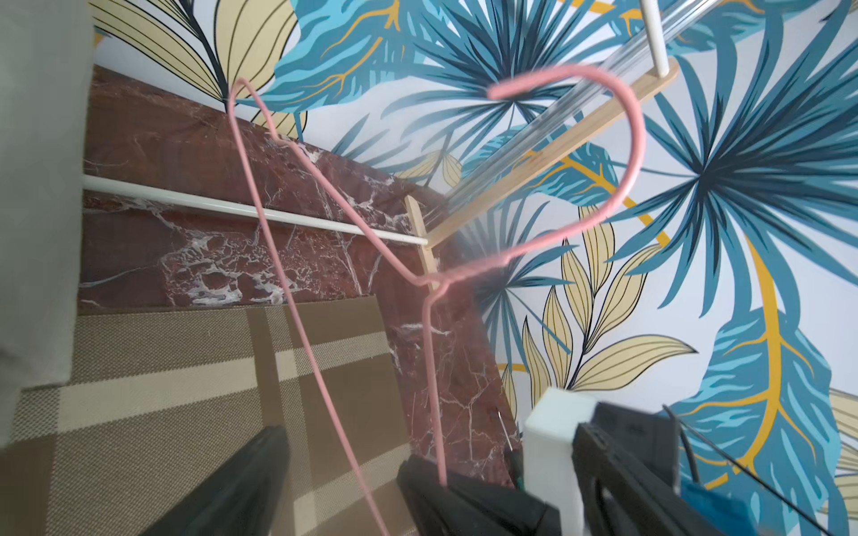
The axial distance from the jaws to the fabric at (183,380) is 14.9 cm.
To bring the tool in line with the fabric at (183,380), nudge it left.
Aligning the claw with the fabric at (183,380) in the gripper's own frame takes 23.5 cm to the left and 13.4 cm down.
